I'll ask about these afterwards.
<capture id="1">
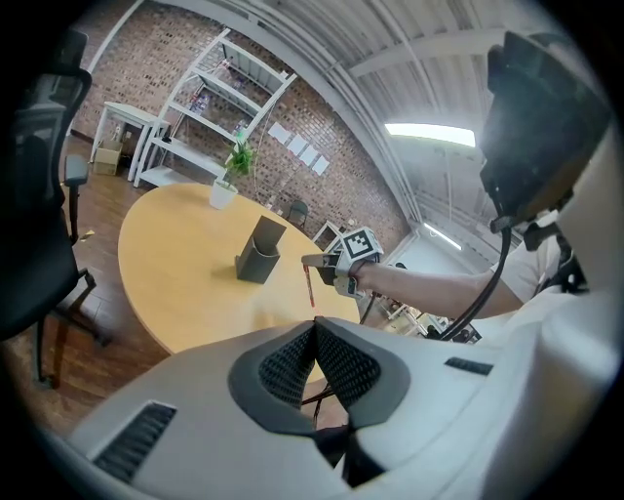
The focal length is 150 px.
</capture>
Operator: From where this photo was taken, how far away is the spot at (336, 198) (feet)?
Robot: 9.4
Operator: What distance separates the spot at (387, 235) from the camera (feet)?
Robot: 14.4
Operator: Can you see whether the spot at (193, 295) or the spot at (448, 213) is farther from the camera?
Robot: spot at (448, 213)
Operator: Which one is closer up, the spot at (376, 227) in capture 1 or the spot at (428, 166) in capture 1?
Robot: spot at (428, 166) in capture 1
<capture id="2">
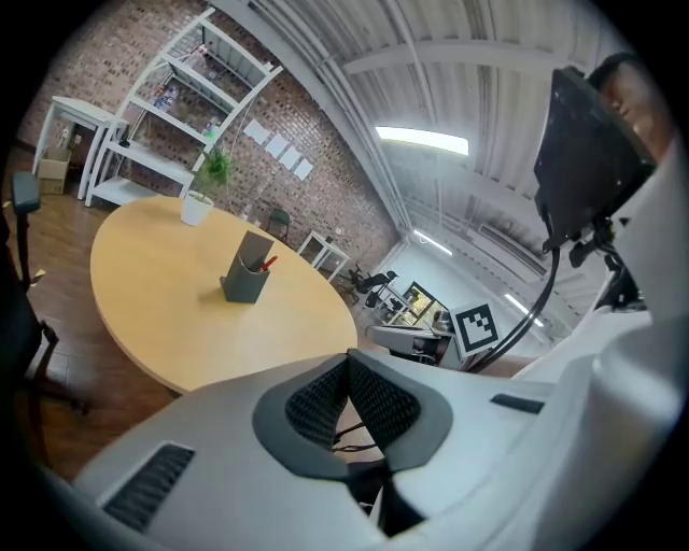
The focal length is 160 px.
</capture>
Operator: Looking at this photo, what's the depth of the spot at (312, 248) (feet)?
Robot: 10.6
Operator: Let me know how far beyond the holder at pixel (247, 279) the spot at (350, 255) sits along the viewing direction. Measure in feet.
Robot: 12.9
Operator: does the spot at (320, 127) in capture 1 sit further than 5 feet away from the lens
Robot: Yep
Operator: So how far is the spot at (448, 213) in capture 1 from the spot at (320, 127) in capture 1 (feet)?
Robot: 10.4
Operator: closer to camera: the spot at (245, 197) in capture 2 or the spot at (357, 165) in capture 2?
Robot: spot at (245, 197) in capture 2
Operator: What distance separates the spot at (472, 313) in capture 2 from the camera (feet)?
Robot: 0.6
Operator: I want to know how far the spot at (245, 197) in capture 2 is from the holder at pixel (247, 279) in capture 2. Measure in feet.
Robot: 7.2
